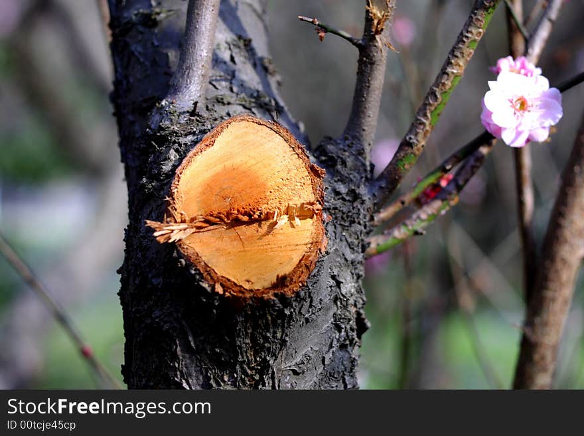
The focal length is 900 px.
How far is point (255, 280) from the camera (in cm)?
32.8
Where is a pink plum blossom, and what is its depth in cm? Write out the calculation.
Position in the image: (520, 108)
Edges: (482, 111), (561, 105)
Size in the image = √((561 − 482)² + (111 − 105)²) = 79 px
Real size ≈ 3.4 cm
Distance = focal length × real size / size in the image = 900 × 3.4 / 79 = 38.7 cm
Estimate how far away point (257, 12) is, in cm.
44.1
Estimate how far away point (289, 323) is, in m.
0.34
